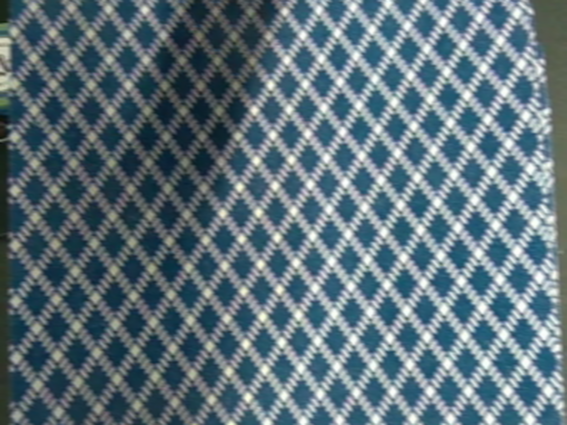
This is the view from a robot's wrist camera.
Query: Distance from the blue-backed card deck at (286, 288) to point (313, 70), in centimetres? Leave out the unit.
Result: 2.6
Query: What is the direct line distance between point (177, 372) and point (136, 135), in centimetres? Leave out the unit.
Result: 2.8
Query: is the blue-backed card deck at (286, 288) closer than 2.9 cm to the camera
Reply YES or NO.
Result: NO
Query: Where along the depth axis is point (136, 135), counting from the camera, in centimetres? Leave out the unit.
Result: 7.1
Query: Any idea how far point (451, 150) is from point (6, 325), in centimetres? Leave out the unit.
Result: 24.8
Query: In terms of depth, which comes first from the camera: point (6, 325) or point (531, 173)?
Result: point (531, 173)
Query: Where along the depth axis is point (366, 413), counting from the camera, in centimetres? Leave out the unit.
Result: 6.8
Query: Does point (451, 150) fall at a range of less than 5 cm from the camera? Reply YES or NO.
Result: NO
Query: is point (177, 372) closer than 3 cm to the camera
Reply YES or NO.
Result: NO
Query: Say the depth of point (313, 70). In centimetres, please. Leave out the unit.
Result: 7.3
